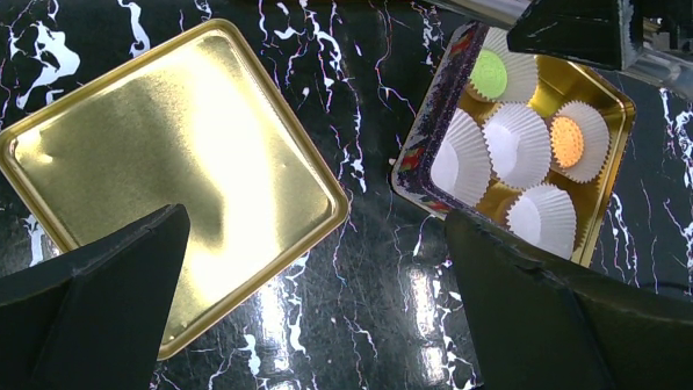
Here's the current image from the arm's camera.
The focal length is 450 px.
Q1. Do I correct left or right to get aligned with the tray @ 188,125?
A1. left

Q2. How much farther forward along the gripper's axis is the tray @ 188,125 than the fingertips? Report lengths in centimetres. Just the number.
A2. 14.3

